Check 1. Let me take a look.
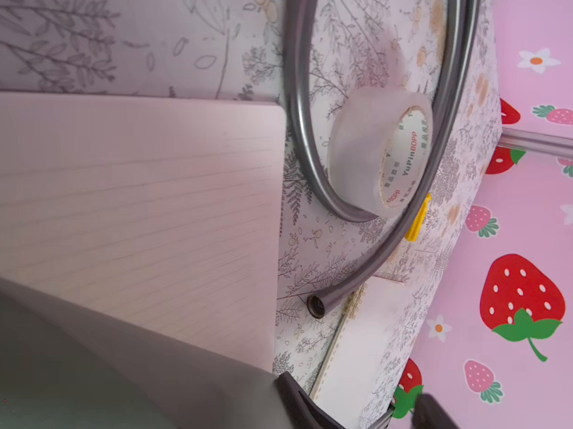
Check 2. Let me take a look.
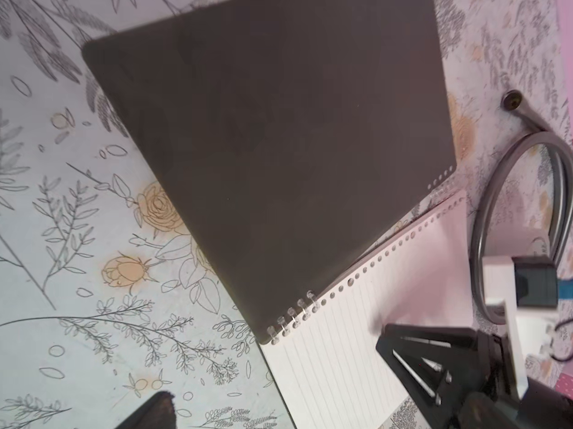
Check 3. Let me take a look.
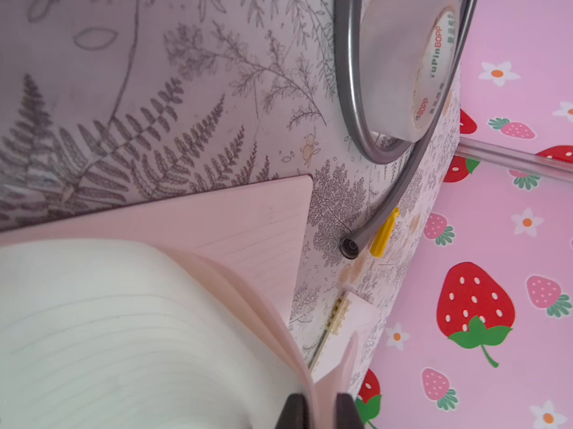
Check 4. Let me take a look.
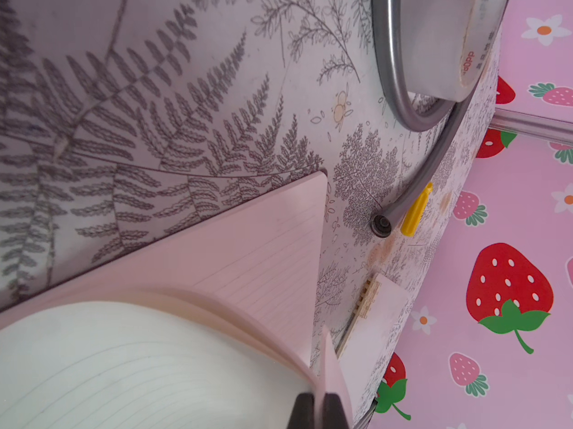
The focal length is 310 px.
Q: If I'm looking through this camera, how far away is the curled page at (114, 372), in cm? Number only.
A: 11.9
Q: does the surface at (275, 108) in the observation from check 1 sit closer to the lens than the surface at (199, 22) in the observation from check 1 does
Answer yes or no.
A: No
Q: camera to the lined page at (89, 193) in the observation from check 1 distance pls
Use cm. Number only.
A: 14.5
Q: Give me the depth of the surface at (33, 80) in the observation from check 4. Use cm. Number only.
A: 8.5
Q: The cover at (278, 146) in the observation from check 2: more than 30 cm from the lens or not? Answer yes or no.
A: No
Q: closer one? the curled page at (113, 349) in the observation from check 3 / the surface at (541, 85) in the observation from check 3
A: curled page at (113, 349) in the observation from check 3
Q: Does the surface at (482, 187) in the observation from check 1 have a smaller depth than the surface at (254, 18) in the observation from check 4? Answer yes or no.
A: No
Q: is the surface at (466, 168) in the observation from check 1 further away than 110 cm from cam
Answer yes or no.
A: No
